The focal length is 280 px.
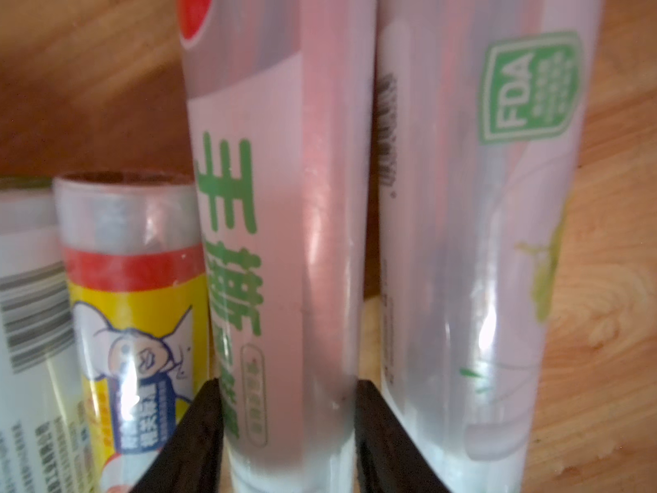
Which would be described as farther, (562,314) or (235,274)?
(562,314)

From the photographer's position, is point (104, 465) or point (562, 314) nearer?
point (104, 465)

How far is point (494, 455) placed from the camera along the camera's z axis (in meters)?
0.089

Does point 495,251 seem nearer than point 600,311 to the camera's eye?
Yes

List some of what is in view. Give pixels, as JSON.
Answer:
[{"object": "white-green roll", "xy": [285, 214]}]

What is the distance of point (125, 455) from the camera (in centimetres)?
7.4

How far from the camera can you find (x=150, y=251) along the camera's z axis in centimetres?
6.5

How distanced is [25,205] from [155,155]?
4.2cm

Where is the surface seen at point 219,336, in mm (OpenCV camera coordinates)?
(-31, 23, 74)

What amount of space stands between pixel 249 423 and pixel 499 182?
0.284 feet

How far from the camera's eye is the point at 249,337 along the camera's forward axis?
0.070 m

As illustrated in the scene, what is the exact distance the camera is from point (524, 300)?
76 mm

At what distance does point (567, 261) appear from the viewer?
13.3cm

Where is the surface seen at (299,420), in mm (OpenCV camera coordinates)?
(-8, 44, 76)

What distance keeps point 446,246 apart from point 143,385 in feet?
0.291

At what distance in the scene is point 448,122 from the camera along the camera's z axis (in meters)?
0.067

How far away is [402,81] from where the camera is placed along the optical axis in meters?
0.070
